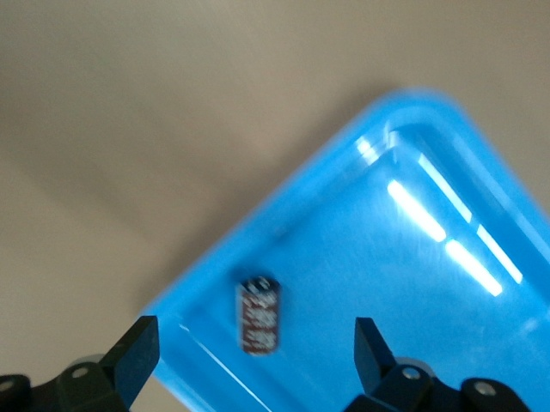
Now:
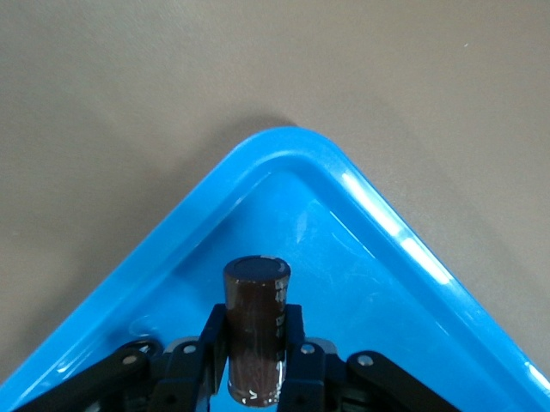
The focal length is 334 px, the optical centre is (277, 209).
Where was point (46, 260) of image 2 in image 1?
[191, 198]
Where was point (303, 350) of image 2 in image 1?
on the gripper
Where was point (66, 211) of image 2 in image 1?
[212, 157]
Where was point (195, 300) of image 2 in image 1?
[310, 242]
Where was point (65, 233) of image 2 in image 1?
[209, 176]
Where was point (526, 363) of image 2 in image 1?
out of view
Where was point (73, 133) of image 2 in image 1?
[225, 91]
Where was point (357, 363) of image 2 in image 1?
on the gripper
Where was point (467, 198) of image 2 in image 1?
out of view
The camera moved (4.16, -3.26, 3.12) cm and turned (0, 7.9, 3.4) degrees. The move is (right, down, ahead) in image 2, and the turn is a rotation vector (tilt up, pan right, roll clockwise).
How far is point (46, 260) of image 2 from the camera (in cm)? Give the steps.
Same point in image 1: (191, 198)
Lens distortion: small
With the camera's turn undone = (191, 198) rotated by (0, -7.9, -3.4) degrees = (139, 204)
Shift in x = 139 - 46 = 93 px
Pixels from centre = 139 - 277 = -138 px
Depth = (focal length × move right - pixels from centre × move ahead) / shift = (334 × 4.16 - (-138) × 3.12) / 93 = (1389.44 - (-430.56)) / 93 = 1820 / 93 = 19.6 cm
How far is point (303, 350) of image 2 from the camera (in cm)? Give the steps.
Same point in image 1: it moves with the camera, so can't triangulate
Depth by eye ≈ 11.7 cm
